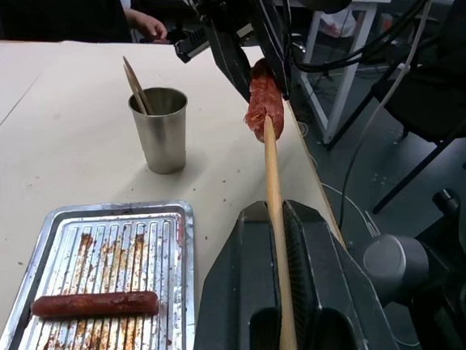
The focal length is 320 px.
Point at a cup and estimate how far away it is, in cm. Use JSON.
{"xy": [160, 130], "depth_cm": 32.5}
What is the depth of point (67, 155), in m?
0.384
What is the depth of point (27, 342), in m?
0.227
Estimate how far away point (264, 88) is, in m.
0.191
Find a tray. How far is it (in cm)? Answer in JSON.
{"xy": [131, 254], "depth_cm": 28.6}
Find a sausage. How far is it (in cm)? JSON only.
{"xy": [264, 100], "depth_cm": 18.1}
